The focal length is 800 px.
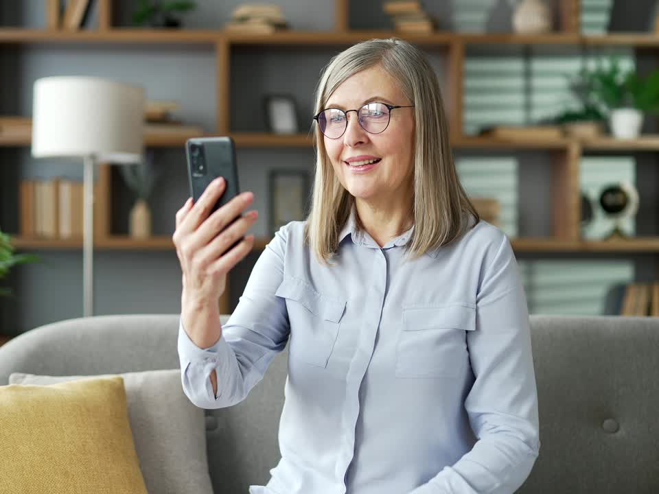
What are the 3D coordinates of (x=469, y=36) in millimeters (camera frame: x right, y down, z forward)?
(625, -940, 3559)

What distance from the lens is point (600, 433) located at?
72.4 inches

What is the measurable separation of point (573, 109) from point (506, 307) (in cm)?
273

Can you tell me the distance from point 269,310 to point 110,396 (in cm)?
46

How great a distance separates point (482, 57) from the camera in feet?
12.4

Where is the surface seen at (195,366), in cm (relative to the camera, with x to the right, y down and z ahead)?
(-20, 18, 121)

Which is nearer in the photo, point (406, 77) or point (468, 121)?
point (406, 77)

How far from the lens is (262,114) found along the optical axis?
12.5 feet

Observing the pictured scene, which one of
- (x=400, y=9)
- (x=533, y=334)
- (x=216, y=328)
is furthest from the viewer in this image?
(x=400, y=9)

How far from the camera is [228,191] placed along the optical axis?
3.72ft

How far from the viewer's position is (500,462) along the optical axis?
49.6 inches

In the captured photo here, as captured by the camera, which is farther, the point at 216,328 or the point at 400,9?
the point at 400,9

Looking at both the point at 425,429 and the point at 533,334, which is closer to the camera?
the point at 425,429

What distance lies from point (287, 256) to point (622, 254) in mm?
2869

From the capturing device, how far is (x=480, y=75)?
3799 millimetres

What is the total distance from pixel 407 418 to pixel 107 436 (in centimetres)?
64

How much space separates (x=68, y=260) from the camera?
378cm

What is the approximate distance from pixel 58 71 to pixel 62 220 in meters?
0.74

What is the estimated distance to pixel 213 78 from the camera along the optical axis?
3805 mm

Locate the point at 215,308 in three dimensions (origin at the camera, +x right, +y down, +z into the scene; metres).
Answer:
(-0.16, 0.09, 1.15)

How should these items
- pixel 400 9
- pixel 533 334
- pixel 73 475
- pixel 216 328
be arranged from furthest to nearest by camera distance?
1. pixel 400 9
2. pixel 533 334
3. pixel 73 475
4. pixel 216 328

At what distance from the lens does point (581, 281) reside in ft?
12.7

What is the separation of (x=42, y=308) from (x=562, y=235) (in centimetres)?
249
